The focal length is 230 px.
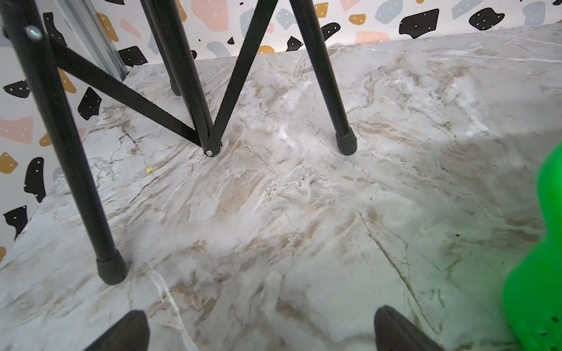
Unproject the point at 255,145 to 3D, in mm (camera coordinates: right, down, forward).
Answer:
(-30, -30, 256)

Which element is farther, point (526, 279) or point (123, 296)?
point (123, 296)

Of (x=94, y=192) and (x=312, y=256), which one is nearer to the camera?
(x=94, y=192)

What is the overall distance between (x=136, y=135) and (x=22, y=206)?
158mm

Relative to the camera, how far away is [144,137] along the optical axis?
0.898 ft

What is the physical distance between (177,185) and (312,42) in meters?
0.170

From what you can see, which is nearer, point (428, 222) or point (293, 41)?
point (428, 222)

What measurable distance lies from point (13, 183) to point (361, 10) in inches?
20.51

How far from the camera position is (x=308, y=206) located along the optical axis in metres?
0.207

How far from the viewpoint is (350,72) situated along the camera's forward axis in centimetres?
33.2

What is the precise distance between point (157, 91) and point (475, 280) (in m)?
0.400

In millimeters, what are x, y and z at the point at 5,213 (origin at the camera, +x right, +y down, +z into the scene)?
(-318, 40, 239)

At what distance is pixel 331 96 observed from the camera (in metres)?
0.201

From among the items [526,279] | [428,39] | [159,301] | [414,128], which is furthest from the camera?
[428,39]

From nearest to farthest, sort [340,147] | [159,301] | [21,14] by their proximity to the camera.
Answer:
[21,14], [159,301], [340,147]

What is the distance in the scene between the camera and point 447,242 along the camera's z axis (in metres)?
0.185

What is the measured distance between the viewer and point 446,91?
0.970 feet

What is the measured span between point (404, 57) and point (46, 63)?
387 mm

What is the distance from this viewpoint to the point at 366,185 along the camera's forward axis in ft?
0.717

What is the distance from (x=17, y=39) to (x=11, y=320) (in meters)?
0.196

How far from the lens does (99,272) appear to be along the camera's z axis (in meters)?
0.159

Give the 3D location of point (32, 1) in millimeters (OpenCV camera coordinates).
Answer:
(-102, -67, 90)

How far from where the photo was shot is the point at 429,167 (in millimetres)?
228
